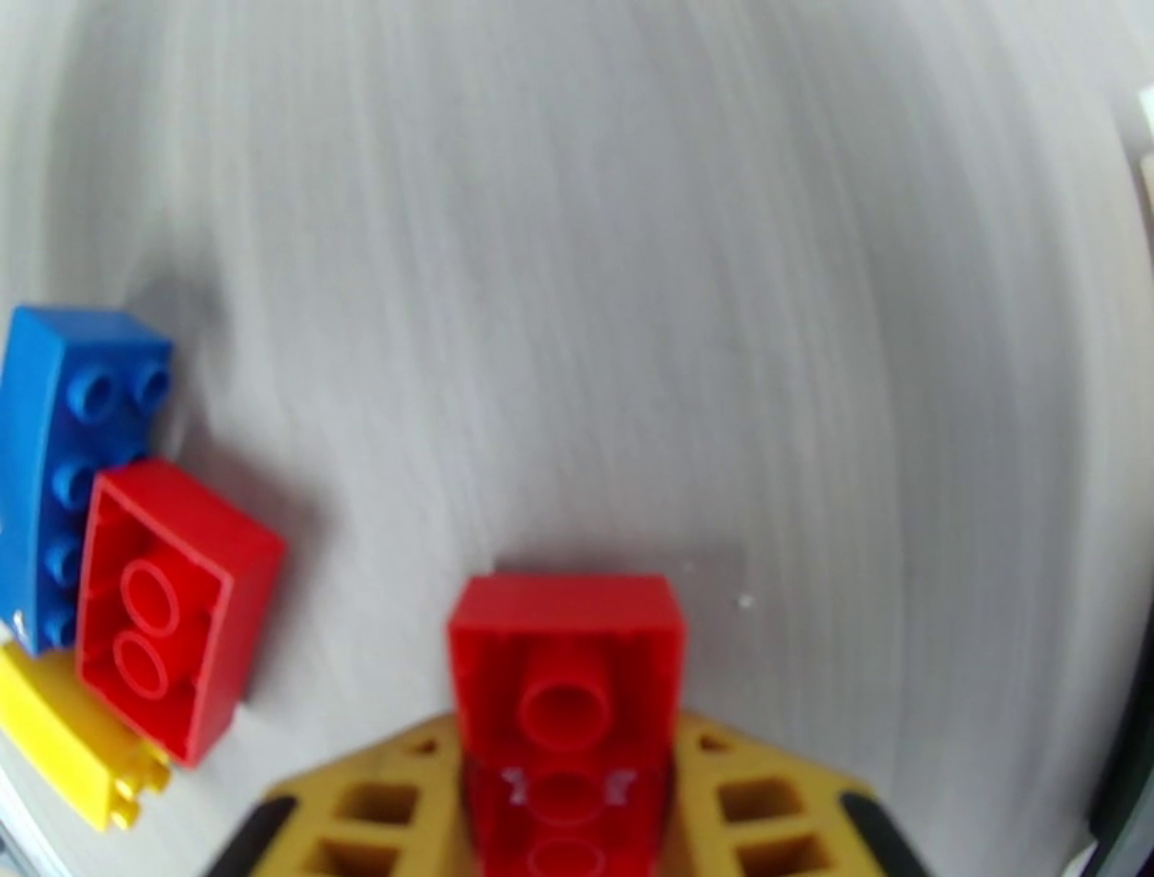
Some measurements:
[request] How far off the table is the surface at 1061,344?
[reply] Its height is 0.0 cm.
